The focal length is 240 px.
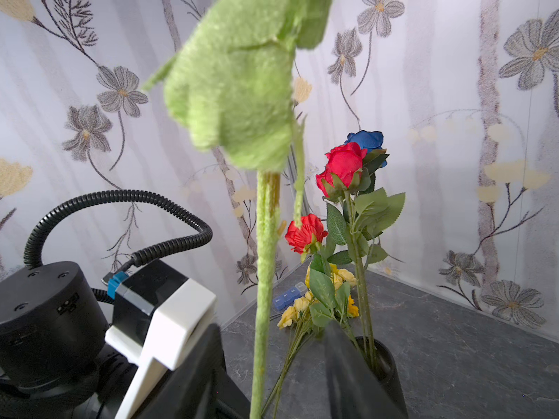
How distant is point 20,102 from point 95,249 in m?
0.33

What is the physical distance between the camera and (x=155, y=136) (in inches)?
24.21

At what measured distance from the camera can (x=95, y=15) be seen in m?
0.51

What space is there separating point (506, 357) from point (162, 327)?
68.8cm

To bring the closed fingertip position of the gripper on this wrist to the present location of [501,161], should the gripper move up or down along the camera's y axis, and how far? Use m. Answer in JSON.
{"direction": "up", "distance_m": 0.135}

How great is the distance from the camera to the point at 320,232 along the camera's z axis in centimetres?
44.4

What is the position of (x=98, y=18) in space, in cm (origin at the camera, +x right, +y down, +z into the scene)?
(-41.5, -40.8, 51.0)

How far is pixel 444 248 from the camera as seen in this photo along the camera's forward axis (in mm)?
622

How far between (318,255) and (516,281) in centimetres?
46.1

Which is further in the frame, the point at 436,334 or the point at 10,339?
the point at 436,334

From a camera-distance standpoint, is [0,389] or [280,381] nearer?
[0,389]

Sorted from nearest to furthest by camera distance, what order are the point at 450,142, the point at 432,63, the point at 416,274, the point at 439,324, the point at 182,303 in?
the point at 182,303 < the point at 432,63 < the point at 450,142 < the point at 439,324 < the point at 416,274

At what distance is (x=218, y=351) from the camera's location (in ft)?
0.31

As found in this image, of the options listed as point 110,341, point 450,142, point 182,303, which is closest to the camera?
point 182,303

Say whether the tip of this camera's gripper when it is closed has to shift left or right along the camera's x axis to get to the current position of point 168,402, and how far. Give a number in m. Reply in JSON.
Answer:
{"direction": "left", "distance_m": 0.024}

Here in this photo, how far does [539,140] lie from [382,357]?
17.43 inches

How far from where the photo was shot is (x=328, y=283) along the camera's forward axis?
0.38 metres

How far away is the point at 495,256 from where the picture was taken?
54.9cm

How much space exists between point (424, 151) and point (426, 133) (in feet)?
0.13

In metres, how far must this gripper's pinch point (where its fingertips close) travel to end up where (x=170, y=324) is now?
0.06

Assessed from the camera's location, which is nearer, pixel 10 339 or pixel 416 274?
pixel 10 339

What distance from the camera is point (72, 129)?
1.667 feet

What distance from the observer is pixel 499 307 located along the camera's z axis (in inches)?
22.78

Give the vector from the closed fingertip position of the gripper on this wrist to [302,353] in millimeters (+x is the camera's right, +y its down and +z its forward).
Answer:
(62, 296, 522)

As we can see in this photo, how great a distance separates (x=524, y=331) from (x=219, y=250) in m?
0.77

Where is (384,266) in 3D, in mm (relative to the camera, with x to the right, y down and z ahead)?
(335, 171, 782)

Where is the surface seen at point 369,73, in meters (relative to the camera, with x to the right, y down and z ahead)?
(0.218, -0.311, 0.586)
